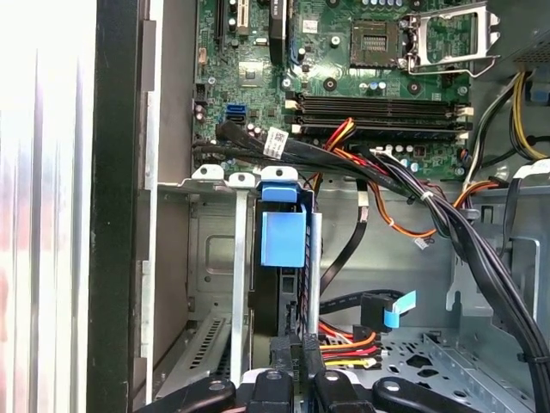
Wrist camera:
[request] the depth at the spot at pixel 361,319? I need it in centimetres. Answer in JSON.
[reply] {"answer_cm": 19.3}
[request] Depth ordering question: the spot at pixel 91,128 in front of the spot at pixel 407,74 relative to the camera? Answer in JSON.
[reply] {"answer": true}
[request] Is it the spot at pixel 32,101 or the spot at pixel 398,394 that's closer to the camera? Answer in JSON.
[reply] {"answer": "spot at pixel 398,394"}
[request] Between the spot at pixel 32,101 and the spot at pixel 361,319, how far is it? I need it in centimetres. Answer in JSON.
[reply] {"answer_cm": 34.6}
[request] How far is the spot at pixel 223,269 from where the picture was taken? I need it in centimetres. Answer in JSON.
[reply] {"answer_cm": 31.9}
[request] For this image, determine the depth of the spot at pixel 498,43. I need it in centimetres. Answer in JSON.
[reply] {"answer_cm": 27.3}
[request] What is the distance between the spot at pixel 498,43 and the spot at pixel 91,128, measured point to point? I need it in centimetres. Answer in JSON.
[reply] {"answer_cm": 30.7}
